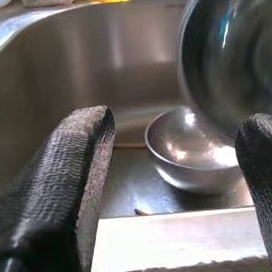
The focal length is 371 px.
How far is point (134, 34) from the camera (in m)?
0.57
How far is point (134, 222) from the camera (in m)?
0.14
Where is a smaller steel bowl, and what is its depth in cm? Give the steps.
Pixel: (192, 154)
Edge pixels: (150, 124), (232, 186)
Size in the image = sqrt((232 - 150)**2 + (186 - 124)**2) = 103 px
Actual size ~ 12.9 cm
Depth = focal length * actual size / size in the image = 371 * 12.9 / 103 = 46.5 cm
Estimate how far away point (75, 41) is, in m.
0.52
